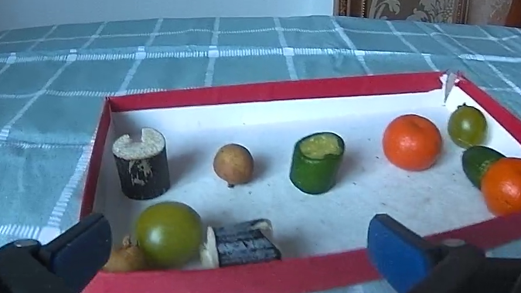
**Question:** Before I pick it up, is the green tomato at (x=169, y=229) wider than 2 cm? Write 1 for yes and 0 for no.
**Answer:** 1

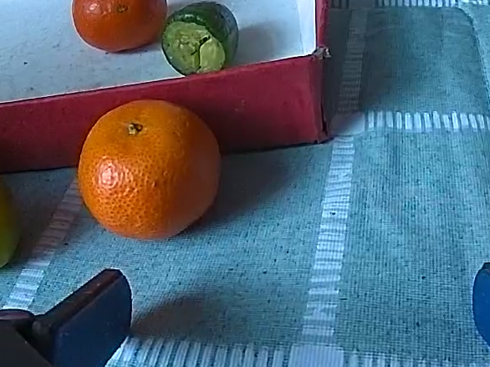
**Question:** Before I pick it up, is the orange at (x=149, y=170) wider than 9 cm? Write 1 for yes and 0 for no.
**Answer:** 0

